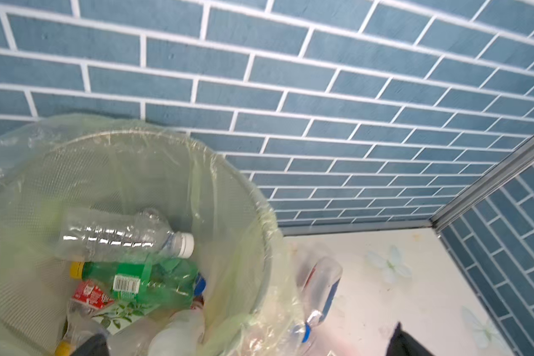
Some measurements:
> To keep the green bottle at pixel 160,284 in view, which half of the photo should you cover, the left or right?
Right.
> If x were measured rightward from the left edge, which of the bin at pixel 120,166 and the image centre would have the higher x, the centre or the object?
The centre.
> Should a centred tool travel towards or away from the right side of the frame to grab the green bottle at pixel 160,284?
Away from.
